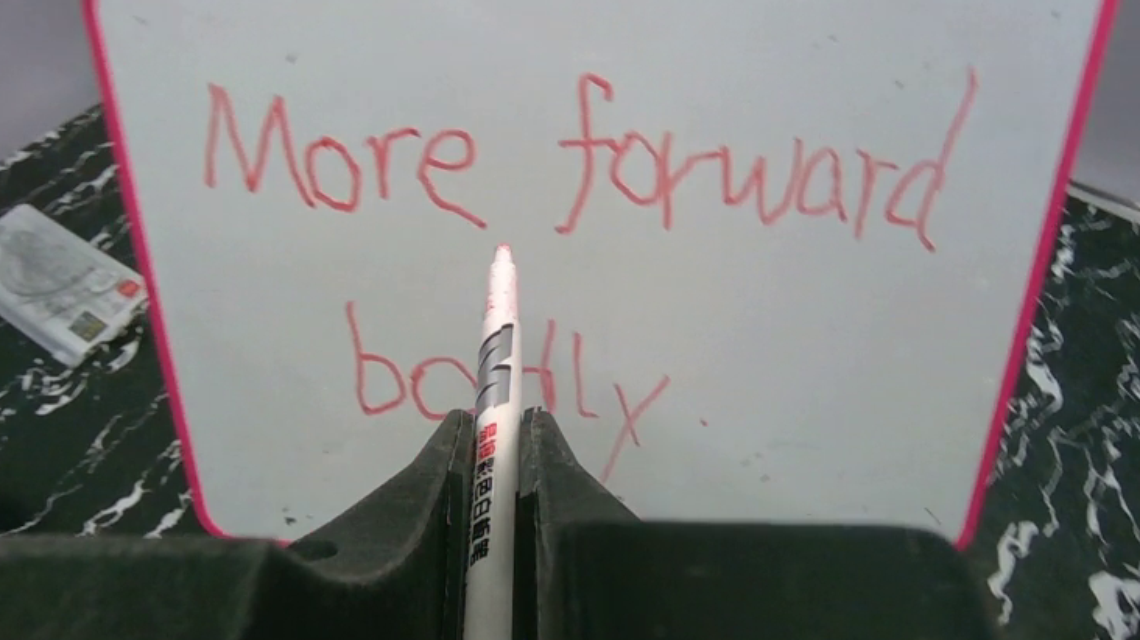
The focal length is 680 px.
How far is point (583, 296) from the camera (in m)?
0.315
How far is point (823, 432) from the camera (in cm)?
33.3
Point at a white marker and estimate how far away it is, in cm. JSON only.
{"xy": [486, 628], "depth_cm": 10.2}
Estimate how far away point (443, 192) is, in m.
0.302
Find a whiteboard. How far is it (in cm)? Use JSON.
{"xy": [756, 148], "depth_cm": 28.6}
